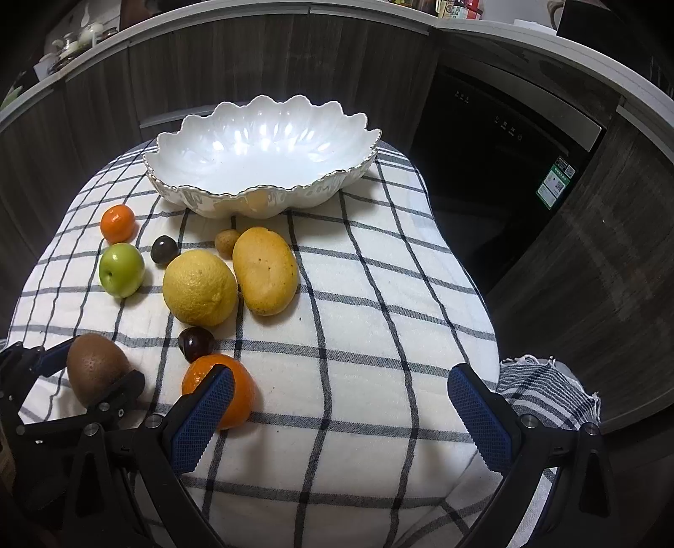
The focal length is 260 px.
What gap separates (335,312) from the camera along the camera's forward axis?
20.7 cm

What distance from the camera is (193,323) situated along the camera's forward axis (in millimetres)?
158

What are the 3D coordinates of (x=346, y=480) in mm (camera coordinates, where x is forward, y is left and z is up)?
(136, -4, -123)

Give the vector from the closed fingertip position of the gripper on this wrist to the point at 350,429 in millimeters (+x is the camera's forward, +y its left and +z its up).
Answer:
(28, -6, -57)

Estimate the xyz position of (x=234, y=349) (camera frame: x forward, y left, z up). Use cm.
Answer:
(17.8, 7.8, -4.3)

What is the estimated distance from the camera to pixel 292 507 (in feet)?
0.394

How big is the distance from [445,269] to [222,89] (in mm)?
846

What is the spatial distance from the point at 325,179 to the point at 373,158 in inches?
2.82

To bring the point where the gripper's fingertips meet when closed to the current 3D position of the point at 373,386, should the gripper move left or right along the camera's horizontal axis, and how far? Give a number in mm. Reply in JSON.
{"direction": "right", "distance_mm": 23}

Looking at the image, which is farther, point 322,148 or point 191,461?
point 322,148

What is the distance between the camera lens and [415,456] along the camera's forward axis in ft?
0.490

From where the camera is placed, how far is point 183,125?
0.877 feet

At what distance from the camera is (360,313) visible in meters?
0.210

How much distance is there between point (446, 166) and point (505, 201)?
0.263 m

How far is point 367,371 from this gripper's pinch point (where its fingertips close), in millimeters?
62

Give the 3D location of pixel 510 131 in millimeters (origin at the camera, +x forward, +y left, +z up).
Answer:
(349, -327, 307)

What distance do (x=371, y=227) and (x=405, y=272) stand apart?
0.066 m

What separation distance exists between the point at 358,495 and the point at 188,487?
114 mm

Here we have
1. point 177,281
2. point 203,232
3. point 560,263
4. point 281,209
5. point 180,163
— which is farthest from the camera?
point 560,263

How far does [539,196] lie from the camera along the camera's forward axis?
31.7 centimetres

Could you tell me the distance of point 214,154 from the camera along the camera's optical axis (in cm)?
31.2

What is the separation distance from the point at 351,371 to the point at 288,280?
3.19 inches

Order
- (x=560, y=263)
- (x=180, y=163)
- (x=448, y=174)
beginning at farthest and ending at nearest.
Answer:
(x=448, y=174) → (x=560, y=263) → (x=180, y=163)

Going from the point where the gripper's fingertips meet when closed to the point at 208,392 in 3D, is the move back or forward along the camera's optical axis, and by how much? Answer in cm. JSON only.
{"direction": "back", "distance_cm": 4.6}

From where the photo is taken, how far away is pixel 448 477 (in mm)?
140

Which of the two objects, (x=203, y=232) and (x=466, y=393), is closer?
(x=466, y=393)
